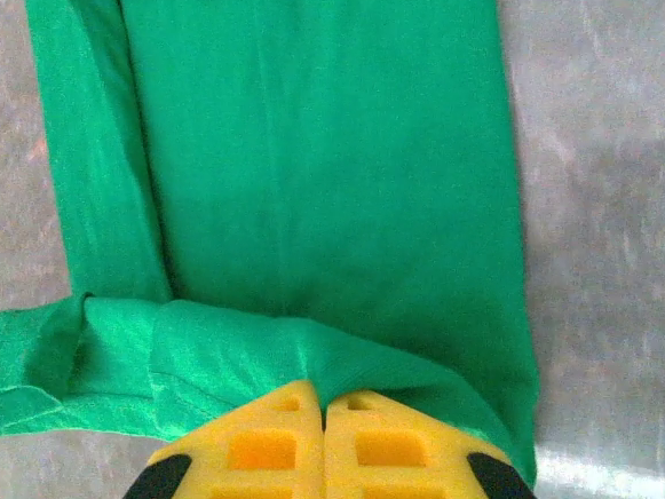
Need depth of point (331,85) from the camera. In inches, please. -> 6.8 inches
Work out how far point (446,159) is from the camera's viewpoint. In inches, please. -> 6.1 inches
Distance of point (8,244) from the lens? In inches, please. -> 13.1 inches
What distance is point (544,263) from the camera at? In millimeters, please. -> 145 millimeters
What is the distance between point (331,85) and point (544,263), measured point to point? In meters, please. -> 0.101 meters
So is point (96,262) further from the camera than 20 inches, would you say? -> no
